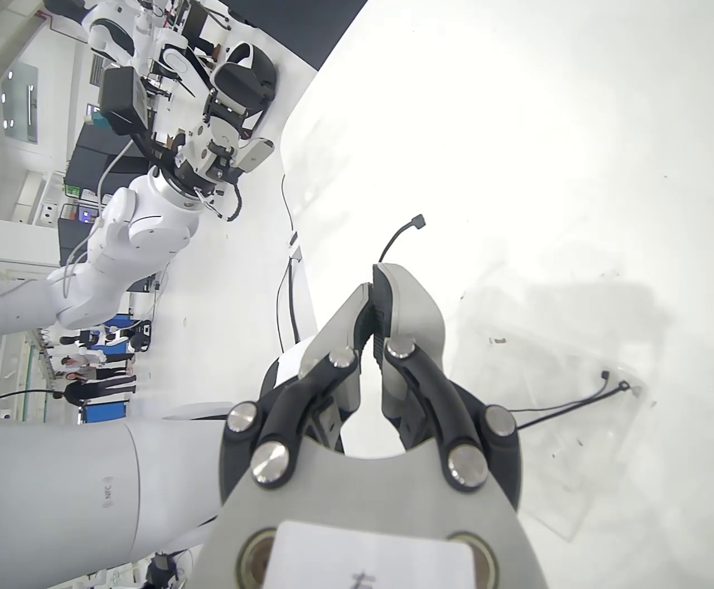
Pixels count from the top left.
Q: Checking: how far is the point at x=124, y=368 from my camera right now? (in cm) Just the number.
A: 411.1
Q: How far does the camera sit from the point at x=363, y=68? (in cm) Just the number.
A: 34.4
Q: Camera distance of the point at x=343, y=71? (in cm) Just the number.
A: 37.4
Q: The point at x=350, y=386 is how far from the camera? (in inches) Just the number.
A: 3.2
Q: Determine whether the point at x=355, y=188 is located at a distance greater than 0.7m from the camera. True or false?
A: False.
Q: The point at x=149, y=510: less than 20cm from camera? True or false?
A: False.
